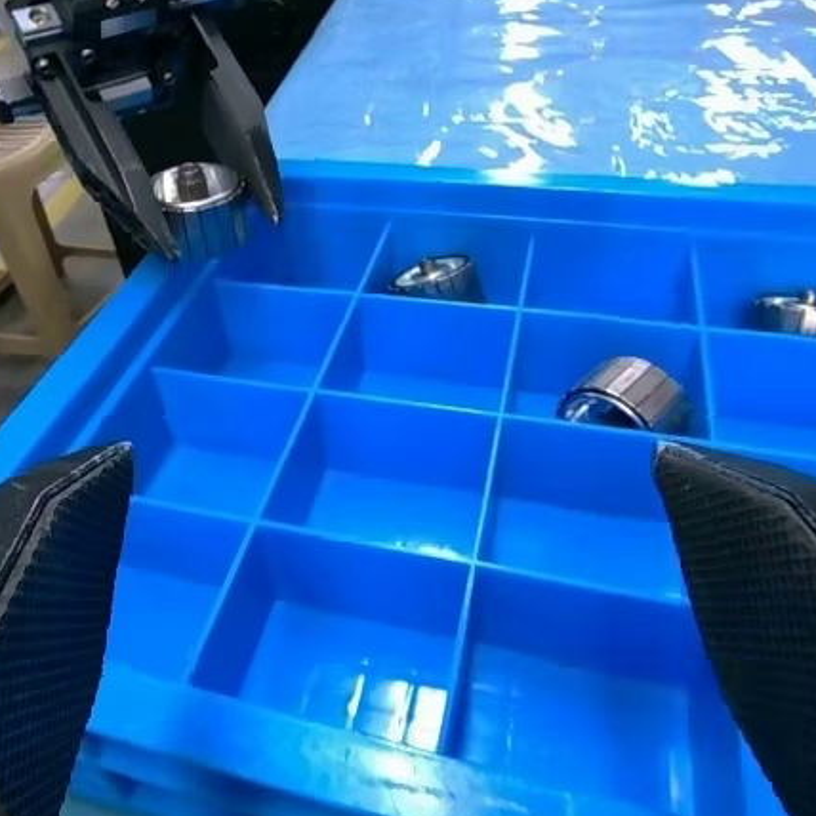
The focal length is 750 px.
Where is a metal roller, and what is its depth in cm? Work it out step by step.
Location: (626, 393)
Edge pixels: (576, 385), (689, 401)
Size in pixels = √((689 − 576)² + (401 − 385)²) = 114 px
Real size ≈ 3.1 cm
Depth = focal length × real size ÷ size in pixels = 750 × 3.1 ÷ 114 = 20.4 cm
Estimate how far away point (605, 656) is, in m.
0.18
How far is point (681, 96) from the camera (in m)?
0.44
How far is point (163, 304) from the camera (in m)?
0.24
